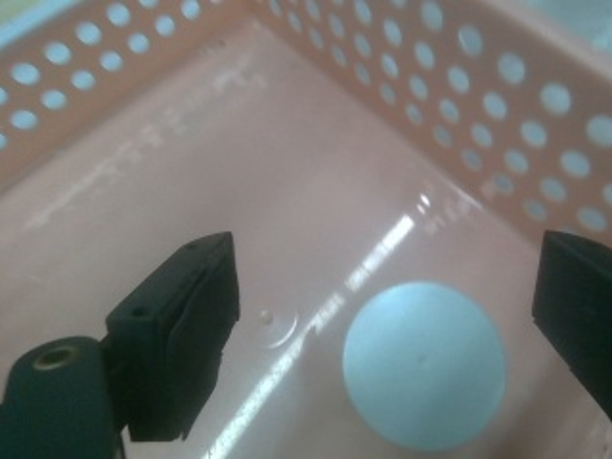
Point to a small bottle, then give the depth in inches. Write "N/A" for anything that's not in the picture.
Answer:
N/A
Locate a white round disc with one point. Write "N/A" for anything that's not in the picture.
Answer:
column 423, row 366
